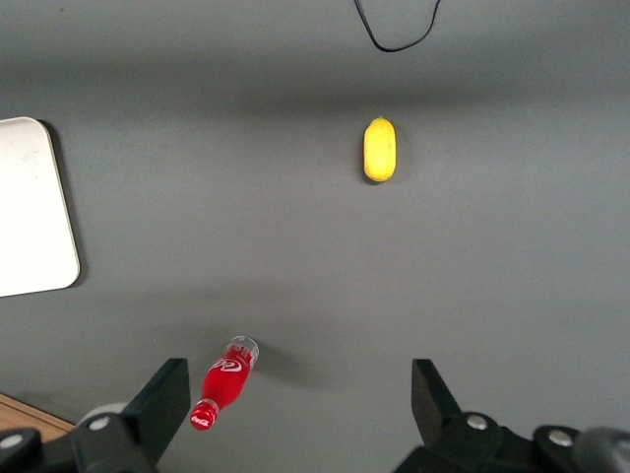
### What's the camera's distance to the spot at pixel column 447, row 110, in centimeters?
54.6

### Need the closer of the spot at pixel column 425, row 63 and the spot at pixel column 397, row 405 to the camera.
spot at pixel column 425, row 63

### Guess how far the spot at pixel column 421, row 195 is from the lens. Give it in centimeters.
56.3

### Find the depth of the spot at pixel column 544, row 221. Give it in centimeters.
56.6

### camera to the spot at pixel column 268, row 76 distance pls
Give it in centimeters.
54.5

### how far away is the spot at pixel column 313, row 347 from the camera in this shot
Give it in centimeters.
60.4

